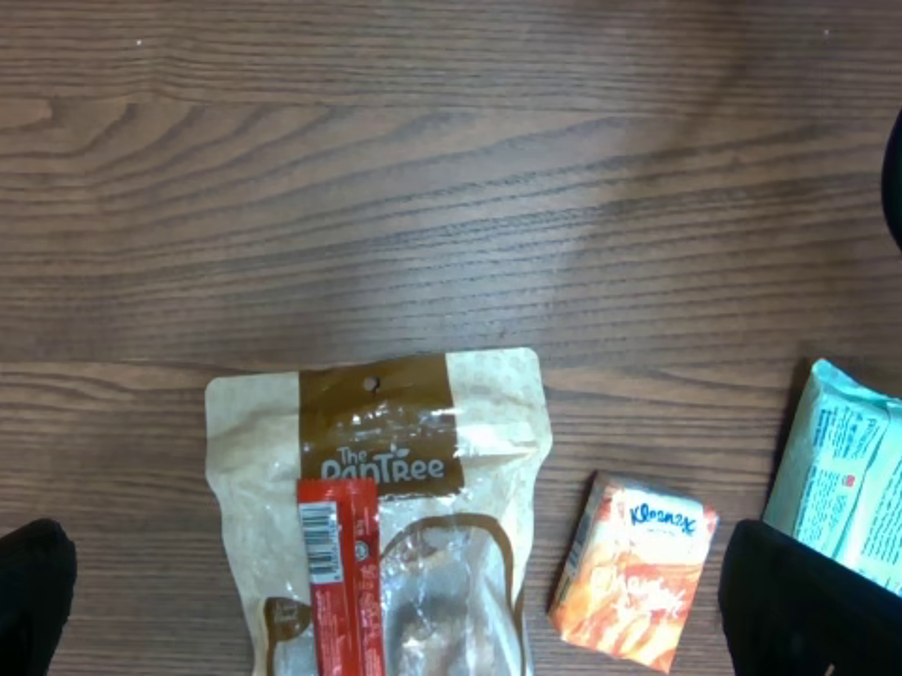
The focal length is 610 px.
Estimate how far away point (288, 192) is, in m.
0.286
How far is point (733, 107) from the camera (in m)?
0.290
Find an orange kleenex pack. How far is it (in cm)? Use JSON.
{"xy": [645, 528], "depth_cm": 26.3}
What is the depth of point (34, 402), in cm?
28.4
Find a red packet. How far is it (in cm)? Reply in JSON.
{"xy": [337, 504], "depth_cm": 25.3}
